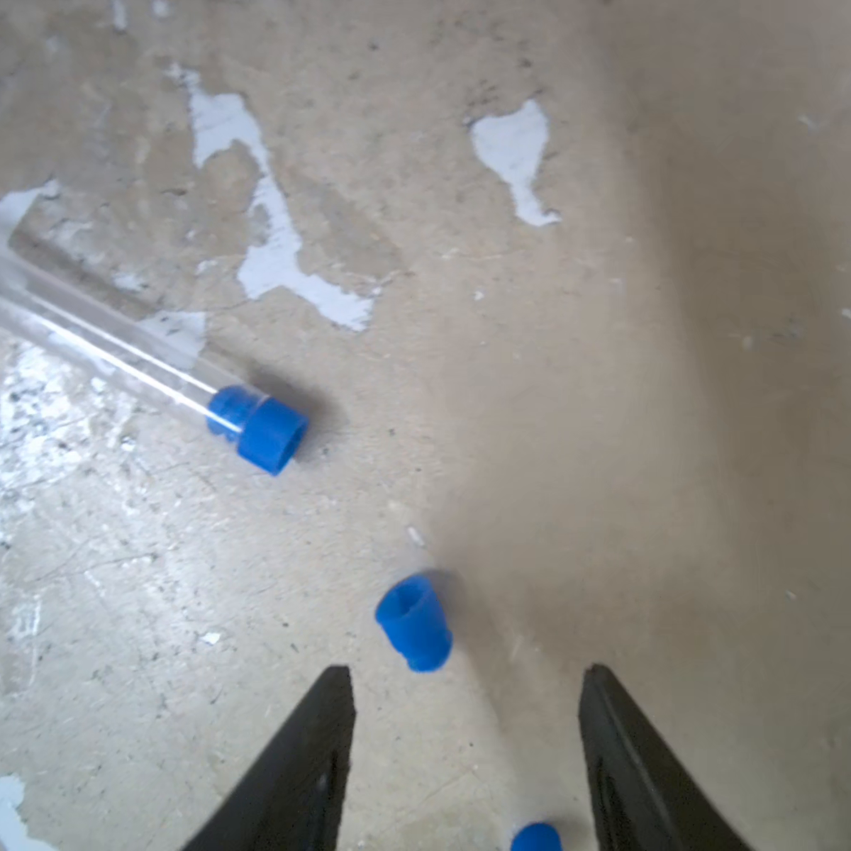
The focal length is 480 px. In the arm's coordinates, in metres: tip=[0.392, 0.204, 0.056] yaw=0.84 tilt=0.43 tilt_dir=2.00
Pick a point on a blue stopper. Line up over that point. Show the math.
Blue stopper: pixel (413, 618)
Spot straight below the gripper: (443, 613)
Gap right in the picture ≈ -0.008 m
Gap up in the picture ≈ 0.002 m
Picture right, in the arm's axes = (cos(yaw), sin(yaw)) = (cos(0.84), sin(0.84)) = (0.667, 0.745)
Picture up, in the arm's axes = (-sin(yaw), cos(yaw)) = (-0.745, 0.667)
Move = gap right × picture right + gap up × picture up = -0.008 × (0.667, 0.745) + 0.002 × (-0.745, 0.667) = (-0.007, -0.005) m
Goal = tip + move = (0.392, 0.204) + (-0.007, -0.005) = (0.385, 0.199) m
Length of the move = √((-0.007)² + (-0.005)²) = 0.009 m
Lined up before moving (within 0.02 m)? 0.009 < 0.02, so yes
